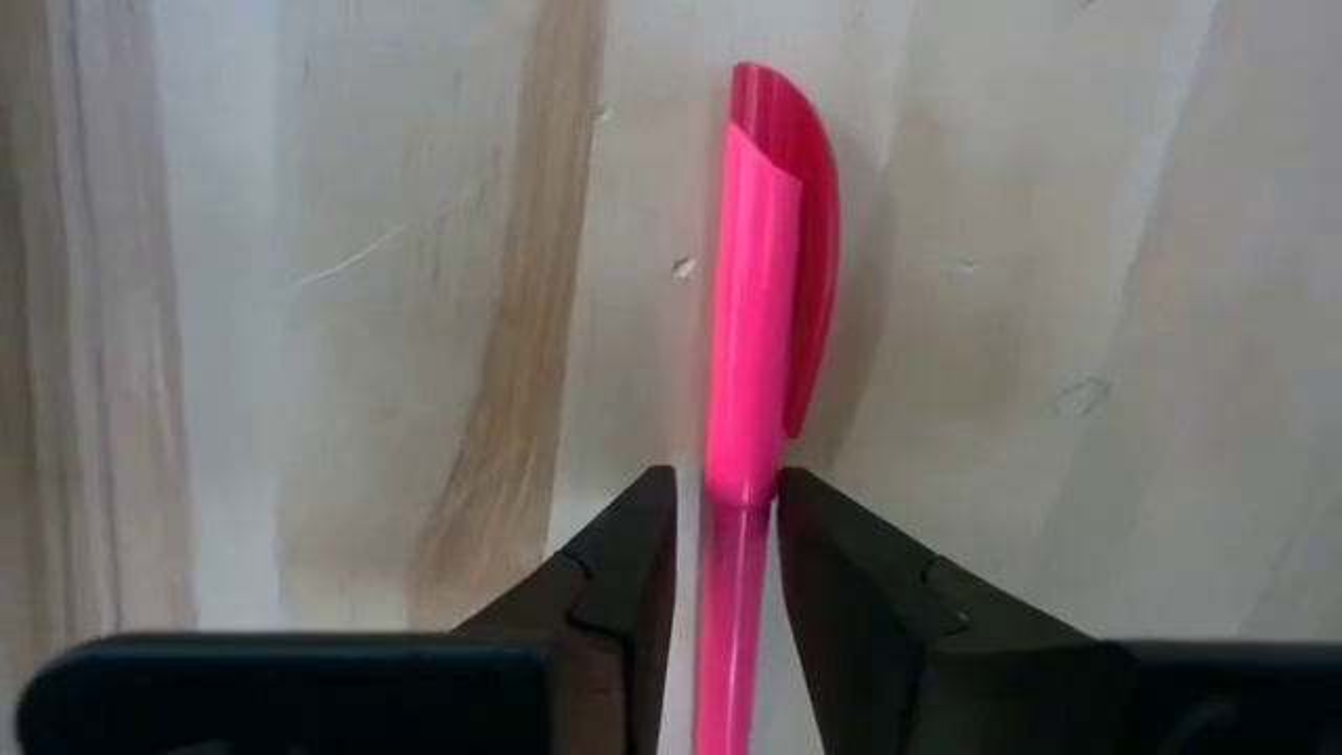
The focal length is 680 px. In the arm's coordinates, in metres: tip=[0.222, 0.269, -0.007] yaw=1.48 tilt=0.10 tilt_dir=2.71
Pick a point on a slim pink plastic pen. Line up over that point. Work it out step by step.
Slim pink plastic pen: pixel (760, 338)
Spot straight below the gripper: (738, 502)
Gap right in the image ≈ 0.002 m
Gap up in the image ≈ 0.028 m
Image right, in the arm's axes = (cos(yaw), sin(yaw)) = (cos(1.48), sin(1.48)) = (0.091, 0.996)
Image up, in the arm's axes = (-sin(yaw), cos(yaw)) = (-0.996, 0.091)
Move = gap right * image right + gap up * image up = 0.002 * (0.091, 0.996) + 0.028 * (-0.996, 0.091) = (-0.028, 0.005) m
Goal = tip + move = (0.222, 0.269) + (-0.028, 0.005) = (0.194, 0.274) m
Distance to move = sqrt((-0.028)^2 + 0.005^2) = 0.028 m
Already lined up (within 0.02 m)? 0.028 >= 0.02, so no
